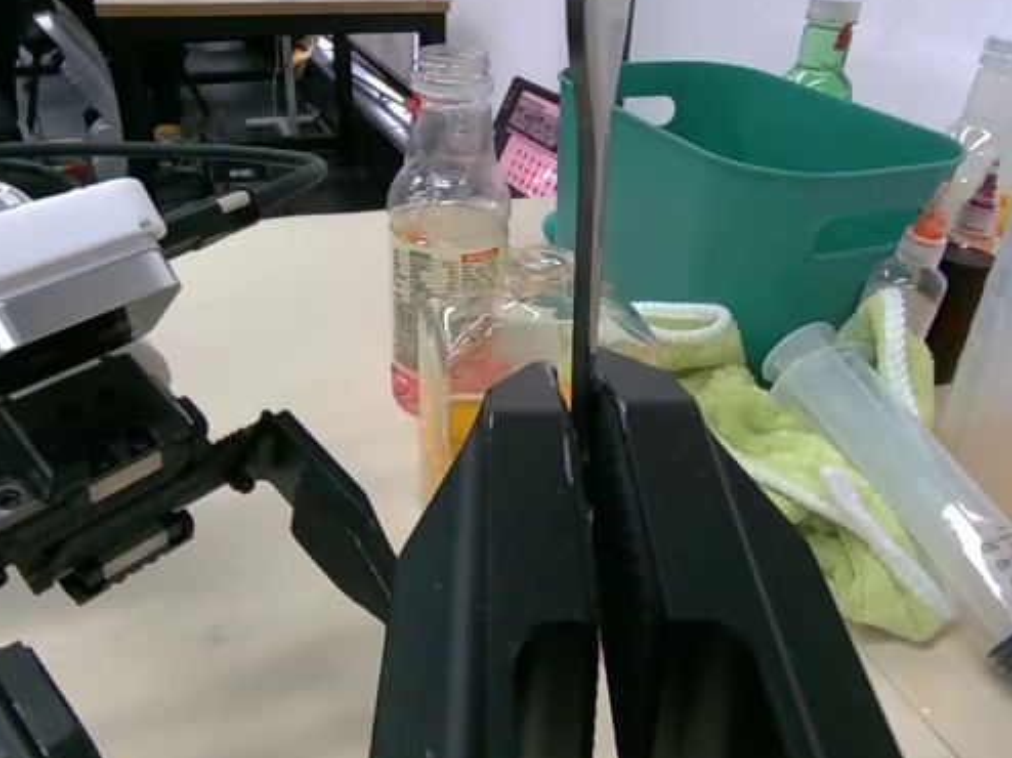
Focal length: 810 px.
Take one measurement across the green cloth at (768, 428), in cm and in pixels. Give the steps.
Real size ~ 19.7 cm
Opposite edges: (678, 304), (923, 640)
Size in the image = sqrt((923 - 678)**2 + (640 - 304)**2) = 416 px
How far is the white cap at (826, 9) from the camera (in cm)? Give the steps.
Real size ~ 3.8 cm
Opposite edges: (808, 9), (859, 9)
Size in the image = 859 - 808 = 51 px
Distance = focal length * real size / size in the image = 810 * 3.8 / 51 = 60.4 cm
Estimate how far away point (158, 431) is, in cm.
19.9
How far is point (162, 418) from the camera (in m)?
0.202
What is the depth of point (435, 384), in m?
0.322
